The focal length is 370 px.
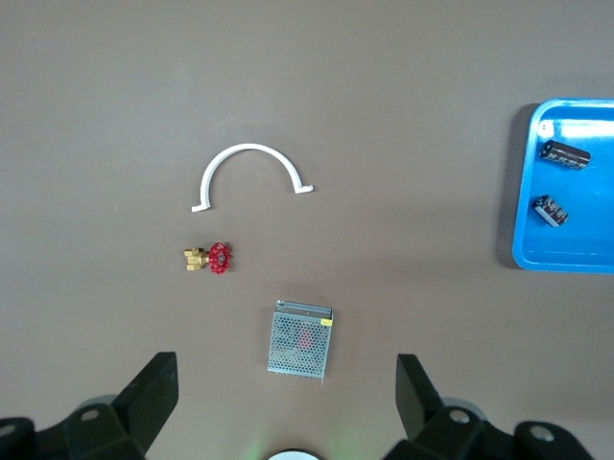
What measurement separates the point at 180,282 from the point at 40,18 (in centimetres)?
47.3

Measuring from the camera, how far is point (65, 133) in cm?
61.5

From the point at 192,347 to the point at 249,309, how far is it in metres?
0.134

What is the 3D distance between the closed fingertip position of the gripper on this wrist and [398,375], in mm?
49

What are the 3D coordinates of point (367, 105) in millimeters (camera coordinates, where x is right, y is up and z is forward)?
(91, 202, 585)

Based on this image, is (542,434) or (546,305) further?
(546,305)

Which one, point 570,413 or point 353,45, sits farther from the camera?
point 570,413

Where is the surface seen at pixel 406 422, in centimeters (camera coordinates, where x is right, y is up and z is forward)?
(3.4, -6.7, 13.2)

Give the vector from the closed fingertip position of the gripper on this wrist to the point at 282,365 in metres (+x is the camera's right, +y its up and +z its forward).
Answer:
(-0.037, -0.166, 0.480)

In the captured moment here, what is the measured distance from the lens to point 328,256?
2.078ft

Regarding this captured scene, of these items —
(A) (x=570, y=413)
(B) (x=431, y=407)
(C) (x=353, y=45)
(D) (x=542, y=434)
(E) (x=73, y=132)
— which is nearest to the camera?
(D) (x=542, y=434)

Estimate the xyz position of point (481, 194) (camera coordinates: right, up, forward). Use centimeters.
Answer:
(27.8, 6.5, 60.2)

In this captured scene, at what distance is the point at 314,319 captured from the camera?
623 mm

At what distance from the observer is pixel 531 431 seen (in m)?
0.096

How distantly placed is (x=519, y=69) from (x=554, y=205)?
0.216m

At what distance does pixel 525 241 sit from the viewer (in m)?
0.610

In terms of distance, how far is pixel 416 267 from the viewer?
630 mm

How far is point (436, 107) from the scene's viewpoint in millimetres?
580

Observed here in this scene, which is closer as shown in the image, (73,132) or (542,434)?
(542,434)

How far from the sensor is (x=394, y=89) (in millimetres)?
578

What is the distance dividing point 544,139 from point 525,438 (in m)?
0.610

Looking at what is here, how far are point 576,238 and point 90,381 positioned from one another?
903mm

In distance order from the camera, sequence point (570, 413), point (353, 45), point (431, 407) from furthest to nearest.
point (570, 413) > point (353, 45) > point (431, 407)

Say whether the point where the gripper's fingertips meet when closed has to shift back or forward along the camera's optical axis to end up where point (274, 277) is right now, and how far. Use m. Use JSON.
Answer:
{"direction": "forward", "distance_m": 0.481}

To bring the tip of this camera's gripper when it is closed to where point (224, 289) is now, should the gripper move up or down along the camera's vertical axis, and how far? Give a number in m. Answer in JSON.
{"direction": "down", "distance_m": 0.036}

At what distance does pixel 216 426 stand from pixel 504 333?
0.559 m

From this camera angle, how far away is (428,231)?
618 millimetres
